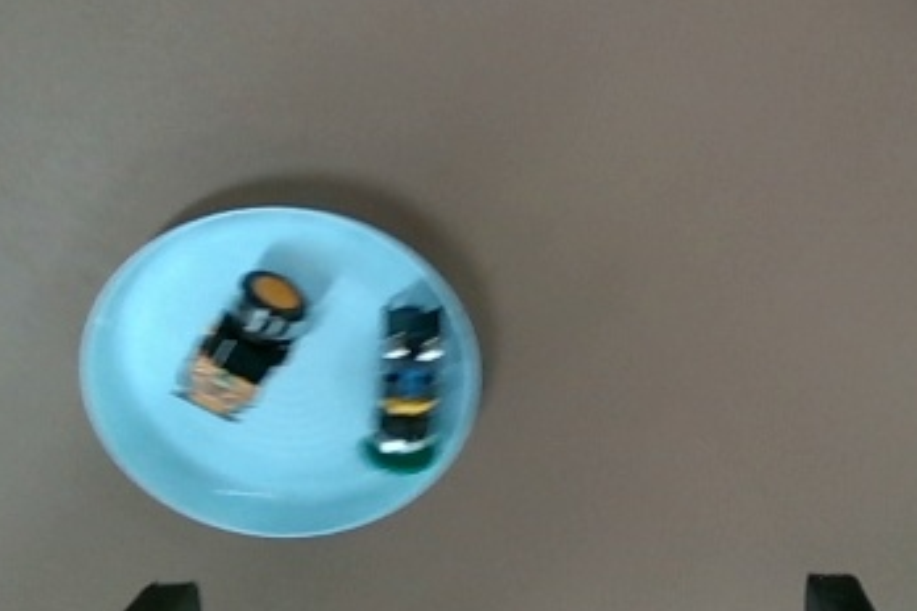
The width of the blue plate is 191 mm.
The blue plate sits 537 mm from the camera.
